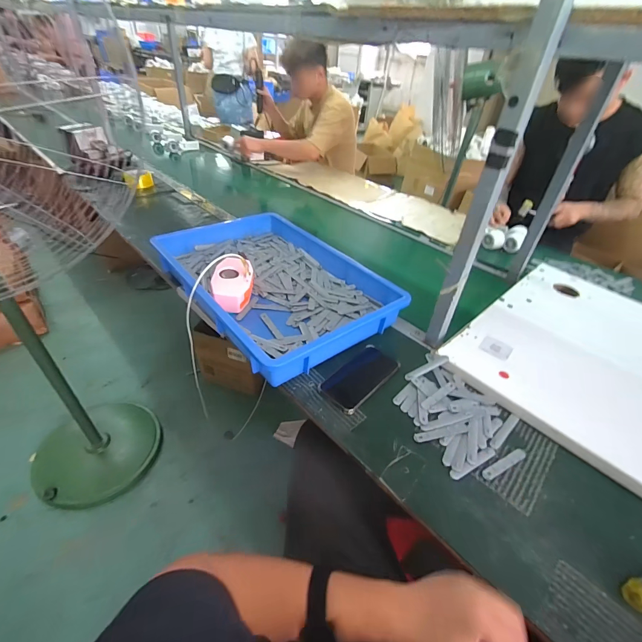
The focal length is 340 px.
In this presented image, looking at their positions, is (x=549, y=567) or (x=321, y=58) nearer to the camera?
(x=549, y=567)

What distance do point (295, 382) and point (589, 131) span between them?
32.07 inches

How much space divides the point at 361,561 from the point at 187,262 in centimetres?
76.1

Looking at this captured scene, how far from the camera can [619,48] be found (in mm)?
403

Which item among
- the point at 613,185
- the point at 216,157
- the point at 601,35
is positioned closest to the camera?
the point at 601,35

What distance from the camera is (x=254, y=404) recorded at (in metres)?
1.380

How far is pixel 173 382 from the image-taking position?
1530 millimetres

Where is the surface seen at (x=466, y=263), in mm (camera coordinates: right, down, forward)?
(260, -102, 609)

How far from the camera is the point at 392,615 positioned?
1.165 ft

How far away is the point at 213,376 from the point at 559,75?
1.568 meters

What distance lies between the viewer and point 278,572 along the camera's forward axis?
0.377 m

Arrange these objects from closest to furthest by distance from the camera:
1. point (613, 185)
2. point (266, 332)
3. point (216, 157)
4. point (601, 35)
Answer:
1. point (601, 35)
2. point (266, 332)
3. point (613, 185)
4. point (216, 157)

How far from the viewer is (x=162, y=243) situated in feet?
2.785

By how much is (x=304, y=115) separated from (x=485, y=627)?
6.480 ft

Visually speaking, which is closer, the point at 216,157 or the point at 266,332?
the point at 266,332

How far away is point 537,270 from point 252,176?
133.3cm

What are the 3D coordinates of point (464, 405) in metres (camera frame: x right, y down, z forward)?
(0.250, 0.148, 0.595)

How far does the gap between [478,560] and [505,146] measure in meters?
0.562

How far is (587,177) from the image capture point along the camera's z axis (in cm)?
116.1

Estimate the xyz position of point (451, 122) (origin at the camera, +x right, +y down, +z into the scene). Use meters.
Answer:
(0.642, -0.979, 1.682)

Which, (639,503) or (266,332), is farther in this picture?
(266,332)

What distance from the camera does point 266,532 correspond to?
1073 mm

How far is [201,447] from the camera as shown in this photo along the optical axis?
126.5 cm
